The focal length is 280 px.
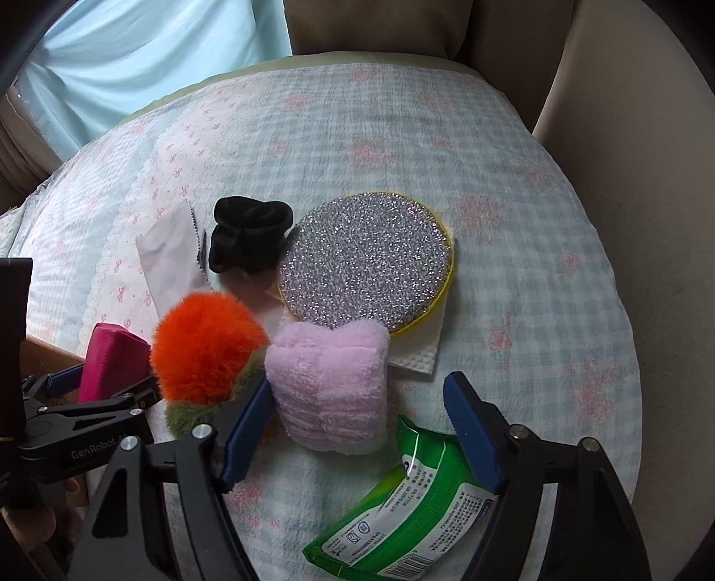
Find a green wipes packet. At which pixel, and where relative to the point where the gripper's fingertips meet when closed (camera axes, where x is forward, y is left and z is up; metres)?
[402, 505], offset (-0.030, -0.019, -0.054)

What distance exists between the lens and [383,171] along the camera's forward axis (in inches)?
8.77

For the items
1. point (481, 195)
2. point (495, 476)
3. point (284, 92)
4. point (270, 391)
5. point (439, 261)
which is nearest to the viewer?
point (495, 476)

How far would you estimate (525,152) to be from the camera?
0.231 m

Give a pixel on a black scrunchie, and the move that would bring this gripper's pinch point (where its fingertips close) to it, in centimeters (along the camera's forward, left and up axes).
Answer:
(246,242), offset (2.6, 7.0, 7.5)

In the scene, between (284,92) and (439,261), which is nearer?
(439,261)

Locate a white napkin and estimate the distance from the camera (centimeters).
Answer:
[416,353], 15.9 centimeters

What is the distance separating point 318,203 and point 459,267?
12.2cm

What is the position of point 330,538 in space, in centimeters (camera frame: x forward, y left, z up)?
(10.8, 1.6, -12.6)

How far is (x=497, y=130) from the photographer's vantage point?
0.246 metres

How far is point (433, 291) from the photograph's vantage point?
15.0 cm

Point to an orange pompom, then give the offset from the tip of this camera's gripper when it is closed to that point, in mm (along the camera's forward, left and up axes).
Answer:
[206, 349], offset (-13, 74, 15)

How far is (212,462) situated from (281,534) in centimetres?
11.9

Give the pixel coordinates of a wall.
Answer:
[626, 134]

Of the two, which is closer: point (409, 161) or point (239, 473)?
point (239, 473)

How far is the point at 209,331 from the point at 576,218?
307 millimetres

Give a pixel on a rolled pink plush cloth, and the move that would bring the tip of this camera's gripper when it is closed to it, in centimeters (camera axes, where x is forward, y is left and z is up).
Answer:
(331, 385), offset (-2.5, 1.2, 0.5)

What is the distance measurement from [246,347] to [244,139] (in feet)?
0.862

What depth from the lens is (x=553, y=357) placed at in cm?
15.6

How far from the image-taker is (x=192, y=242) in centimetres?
20.4

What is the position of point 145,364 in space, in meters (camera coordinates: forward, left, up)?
(0.160, 0.165, -0.045)

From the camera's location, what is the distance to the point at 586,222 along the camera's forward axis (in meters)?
0.190

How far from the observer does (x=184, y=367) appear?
11.3 centimetres
